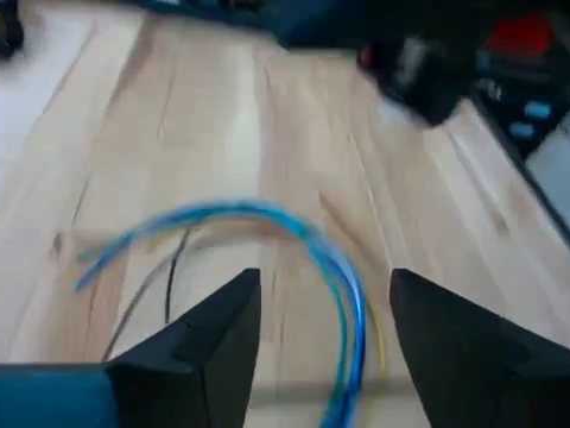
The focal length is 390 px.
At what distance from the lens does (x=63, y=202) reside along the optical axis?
276mm

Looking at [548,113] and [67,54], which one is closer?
[67,54]

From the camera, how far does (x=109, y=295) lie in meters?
0.240

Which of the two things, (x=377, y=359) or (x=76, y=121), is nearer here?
(x=377, y=359)

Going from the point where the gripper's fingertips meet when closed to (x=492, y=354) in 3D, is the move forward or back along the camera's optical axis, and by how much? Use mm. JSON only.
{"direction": "back", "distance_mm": 49}

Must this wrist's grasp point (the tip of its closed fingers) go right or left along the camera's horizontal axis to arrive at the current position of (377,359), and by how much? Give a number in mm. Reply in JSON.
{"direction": "right", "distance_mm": 49}

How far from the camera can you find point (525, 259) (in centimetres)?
34.9

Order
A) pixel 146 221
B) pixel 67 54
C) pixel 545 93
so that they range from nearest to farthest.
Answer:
pixel 146 221
pixel 67 54
pixel 545 93

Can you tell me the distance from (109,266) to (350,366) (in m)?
0.170

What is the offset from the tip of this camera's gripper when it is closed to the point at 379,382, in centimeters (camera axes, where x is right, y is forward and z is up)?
(4.8, 13.4, -8.8)

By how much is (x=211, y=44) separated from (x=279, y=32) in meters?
0.364

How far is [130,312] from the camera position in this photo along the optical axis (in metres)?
0.237

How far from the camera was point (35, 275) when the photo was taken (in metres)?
0.237

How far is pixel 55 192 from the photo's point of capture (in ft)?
0.919

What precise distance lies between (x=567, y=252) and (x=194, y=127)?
1.252ft

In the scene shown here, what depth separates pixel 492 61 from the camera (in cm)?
58.1

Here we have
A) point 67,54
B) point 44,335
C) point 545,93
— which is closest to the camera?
point 44,335

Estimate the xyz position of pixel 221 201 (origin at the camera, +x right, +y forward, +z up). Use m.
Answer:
(-0.051, 0.311, 0.010)

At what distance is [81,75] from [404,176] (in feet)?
1.090

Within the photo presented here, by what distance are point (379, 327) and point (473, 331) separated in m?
0.213

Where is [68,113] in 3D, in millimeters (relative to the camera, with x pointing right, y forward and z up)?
(-188, 337, 87)

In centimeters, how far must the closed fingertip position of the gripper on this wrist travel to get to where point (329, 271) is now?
18.4

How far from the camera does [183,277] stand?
0.260 meters

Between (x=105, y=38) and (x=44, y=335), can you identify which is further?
(x=105, y=38)

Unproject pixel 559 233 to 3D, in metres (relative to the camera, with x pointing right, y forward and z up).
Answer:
(0.283, 0.386, -0.020)

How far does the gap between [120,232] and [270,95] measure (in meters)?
0.235

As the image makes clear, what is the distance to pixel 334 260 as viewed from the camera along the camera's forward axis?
0.298 m
